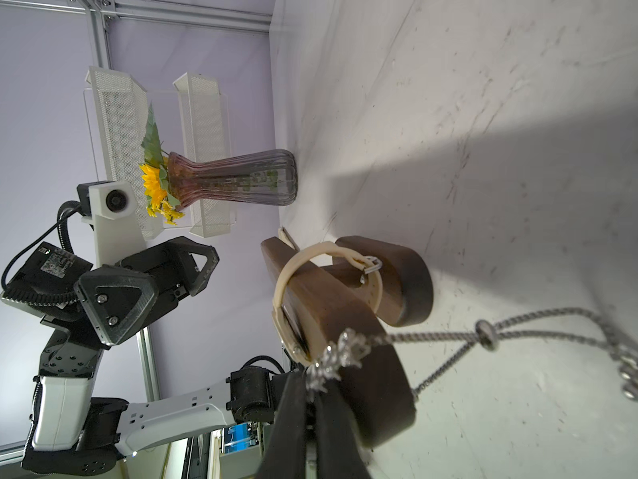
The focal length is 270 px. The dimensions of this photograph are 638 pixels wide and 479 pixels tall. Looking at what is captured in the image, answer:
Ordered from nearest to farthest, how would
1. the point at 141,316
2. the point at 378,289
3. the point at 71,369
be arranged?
the point at 378,289, the point at 141,316, the point at 71,369

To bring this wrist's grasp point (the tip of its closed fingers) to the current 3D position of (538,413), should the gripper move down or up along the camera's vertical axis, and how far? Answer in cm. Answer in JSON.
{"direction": "down", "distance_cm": 1.7}

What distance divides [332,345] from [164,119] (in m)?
0.750

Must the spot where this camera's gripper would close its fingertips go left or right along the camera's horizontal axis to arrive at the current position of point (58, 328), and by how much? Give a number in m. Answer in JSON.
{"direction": "left", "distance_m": 0.303}

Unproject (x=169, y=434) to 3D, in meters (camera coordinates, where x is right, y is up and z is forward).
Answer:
(-0.272, -0.329, 0.482)

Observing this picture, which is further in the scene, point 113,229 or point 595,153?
point 113,229

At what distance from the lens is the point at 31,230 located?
2.027 feet

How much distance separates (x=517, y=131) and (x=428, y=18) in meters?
0.086

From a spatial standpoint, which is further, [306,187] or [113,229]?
[306,187]

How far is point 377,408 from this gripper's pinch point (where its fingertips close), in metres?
0.024

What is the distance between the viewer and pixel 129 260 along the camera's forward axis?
0.268m

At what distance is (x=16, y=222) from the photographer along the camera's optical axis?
23.86 inches

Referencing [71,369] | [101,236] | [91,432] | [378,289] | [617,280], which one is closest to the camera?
[617,280]

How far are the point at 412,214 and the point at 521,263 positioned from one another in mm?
73

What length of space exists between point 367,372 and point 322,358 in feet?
0.049

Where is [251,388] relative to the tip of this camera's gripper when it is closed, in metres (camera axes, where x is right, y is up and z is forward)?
(-0.128, -0.220, 0.425)

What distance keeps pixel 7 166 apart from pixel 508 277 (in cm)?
93.4

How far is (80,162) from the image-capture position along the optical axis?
61.8 cm

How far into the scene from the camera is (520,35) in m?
0.105

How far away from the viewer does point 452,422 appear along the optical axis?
0.163m

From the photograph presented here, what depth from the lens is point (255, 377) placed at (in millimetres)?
539

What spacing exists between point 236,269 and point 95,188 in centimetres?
55.8

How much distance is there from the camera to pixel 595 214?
3.56 inches

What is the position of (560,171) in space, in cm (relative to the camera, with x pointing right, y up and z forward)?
(8.5, 2.2, 9.8)

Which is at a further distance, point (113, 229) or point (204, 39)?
point (204, 39)

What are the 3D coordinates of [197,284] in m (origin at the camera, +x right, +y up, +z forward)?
(-0.136, -0.046, 0.296)

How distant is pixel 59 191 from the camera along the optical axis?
61.8cm
